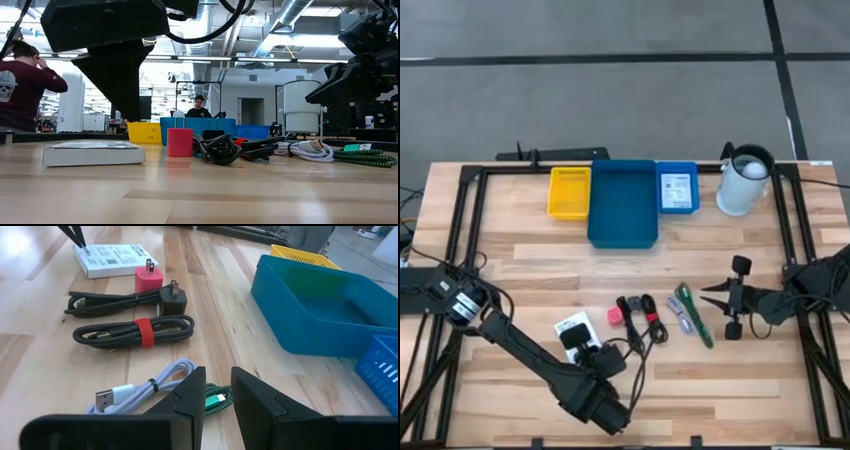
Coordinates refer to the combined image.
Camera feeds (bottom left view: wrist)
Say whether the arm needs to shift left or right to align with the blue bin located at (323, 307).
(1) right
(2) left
1
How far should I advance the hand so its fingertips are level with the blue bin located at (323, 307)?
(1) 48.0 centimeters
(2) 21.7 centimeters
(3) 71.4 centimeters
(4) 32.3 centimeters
4
